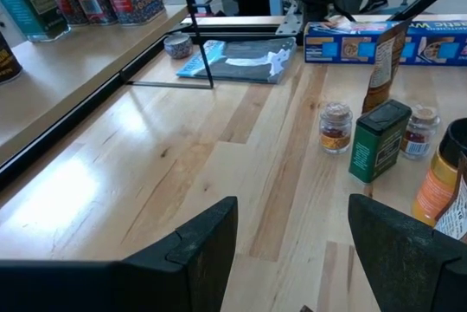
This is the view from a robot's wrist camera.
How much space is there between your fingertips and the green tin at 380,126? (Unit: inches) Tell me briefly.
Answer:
Around 8.2 in to the green tin at 380,126.
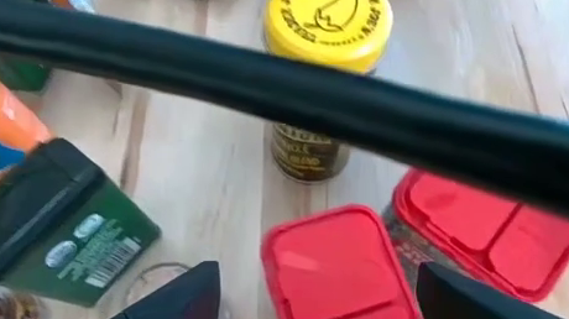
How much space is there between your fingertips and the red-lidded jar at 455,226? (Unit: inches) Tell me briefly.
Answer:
Around 2.6 in to the red-lidded jar at 455,226.
